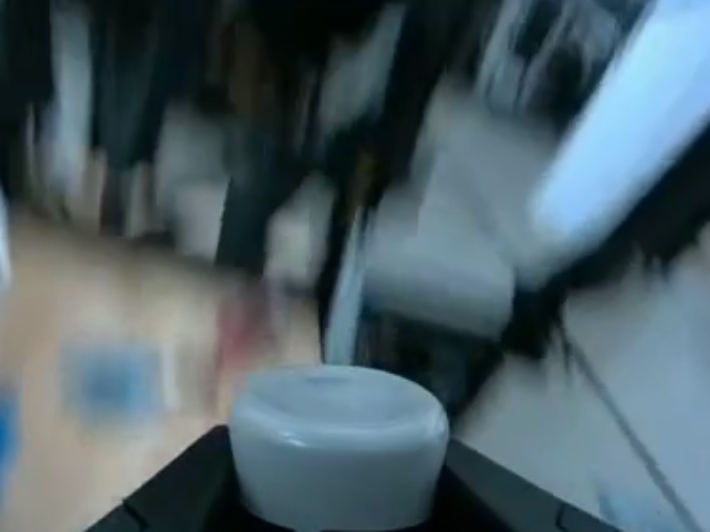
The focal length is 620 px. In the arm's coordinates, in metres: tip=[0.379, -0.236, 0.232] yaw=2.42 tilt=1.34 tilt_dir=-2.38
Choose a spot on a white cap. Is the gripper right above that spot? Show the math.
White cap: at (338, 492)
Going straight down, the gripper lands at: (326, 449)
Offset right in the picture ~ -0.007 m
Offset up in the picture ~ -0.024 m
Picture right, in the arm's axes = (cos(yaw), sin(yaw)) = (cos(2.42), sin(2.42)) = (-0.751, 0.661)
Picture up, in the arm's axes = (-sin(yaw), cos(yaw)) = (-0.661, -0.751)
Move = offset right * picture right + offset up * picture up = -0.007 * (-0.751, 0.661) + (-0.024) * (-0.661, -0.751) = (0.021, 0.013) m
Target = tip + move = (0.379, -0.236) + (0.021, 0.013) = (0.400, -0.223) m
Length of the move = sqrt(0.021**2 + 0.013**2) = 0.025 m
Lined up (within 0.02 m)? 0.025 >= 0.02, so no
